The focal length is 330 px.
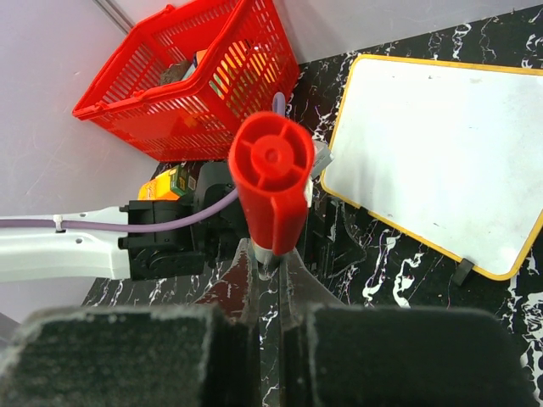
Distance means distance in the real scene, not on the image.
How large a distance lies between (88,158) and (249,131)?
0.880m

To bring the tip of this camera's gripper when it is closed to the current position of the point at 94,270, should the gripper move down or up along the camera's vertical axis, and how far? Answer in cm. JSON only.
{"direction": "down", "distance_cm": 4.2}

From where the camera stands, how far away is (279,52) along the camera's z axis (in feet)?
2.300

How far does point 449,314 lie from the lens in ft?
0.112

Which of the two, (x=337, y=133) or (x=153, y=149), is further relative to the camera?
(x=153, y=149)

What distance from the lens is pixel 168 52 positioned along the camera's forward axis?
0.895 meters

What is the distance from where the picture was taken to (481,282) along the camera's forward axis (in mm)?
383

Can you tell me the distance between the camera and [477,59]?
54.6 centimetres

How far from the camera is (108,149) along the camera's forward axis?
85.0 cm

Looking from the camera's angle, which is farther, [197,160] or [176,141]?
[197,160]

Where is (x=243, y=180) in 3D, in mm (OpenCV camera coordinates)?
(-6, -5, 67)

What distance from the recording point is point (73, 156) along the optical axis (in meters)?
0.786

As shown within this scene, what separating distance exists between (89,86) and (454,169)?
2.630 ft

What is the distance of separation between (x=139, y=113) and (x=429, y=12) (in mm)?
582

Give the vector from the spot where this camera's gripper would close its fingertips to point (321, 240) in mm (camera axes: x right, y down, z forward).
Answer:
(59, 21, 256)

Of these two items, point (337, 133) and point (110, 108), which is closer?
point (337, 133)

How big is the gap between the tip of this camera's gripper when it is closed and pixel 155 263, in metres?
0.215

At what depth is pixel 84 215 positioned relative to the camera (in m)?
0.323

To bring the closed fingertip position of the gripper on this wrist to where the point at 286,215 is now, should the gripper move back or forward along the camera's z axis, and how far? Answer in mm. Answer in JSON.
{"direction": "back", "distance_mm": 79}

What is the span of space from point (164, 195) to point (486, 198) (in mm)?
584

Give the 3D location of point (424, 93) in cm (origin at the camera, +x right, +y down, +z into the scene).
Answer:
(18.0, -13.7, 39.7)

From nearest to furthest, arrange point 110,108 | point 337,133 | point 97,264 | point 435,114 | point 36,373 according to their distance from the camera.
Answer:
point 36,373, point 97,264, point 435,114, point 337,133, point 110,108

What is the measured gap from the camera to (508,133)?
12.51 inches

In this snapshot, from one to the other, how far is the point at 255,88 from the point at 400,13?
0.309m

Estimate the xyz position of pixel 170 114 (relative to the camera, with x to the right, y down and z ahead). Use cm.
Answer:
(-19.8, -17.4, 62.5)

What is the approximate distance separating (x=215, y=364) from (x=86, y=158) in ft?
2.951

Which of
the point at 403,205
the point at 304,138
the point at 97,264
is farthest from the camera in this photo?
the point at 403,205
